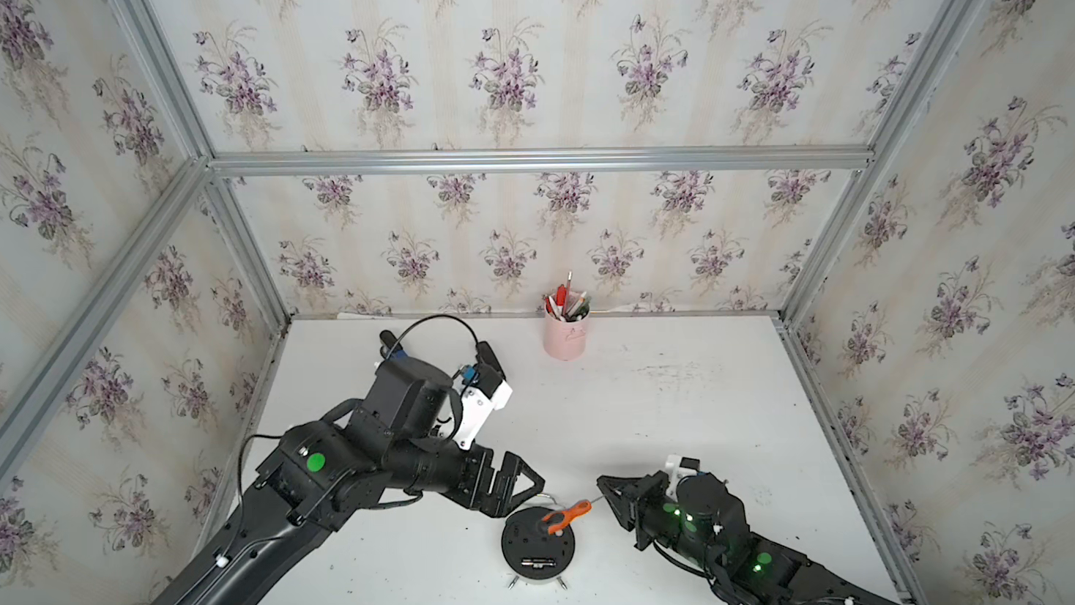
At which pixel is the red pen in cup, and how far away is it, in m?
(562, 291), 1.096 m
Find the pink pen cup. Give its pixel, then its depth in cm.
(565, 329), 108.5 cm
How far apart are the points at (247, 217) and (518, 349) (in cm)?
60.4
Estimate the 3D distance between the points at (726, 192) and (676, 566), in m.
0.745
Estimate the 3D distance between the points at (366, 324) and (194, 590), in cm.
90.2
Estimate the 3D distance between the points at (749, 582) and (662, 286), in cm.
76.9
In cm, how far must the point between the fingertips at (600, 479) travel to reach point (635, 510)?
10.2
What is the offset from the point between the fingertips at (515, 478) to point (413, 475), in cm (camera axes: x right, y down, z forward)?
-9.8, -2.9, -12.4
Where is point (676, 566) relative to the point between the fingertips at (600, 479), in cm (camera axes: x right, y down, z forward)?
7.3, 7.9, -13.4
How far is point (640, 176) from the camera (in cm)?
103.0
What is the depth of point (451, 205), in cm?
106.3
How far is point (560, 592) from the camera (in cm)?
84.0
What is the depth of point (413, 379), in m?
0.466
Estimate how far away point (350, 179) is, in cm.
101.6
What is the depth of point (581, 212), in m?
1.082
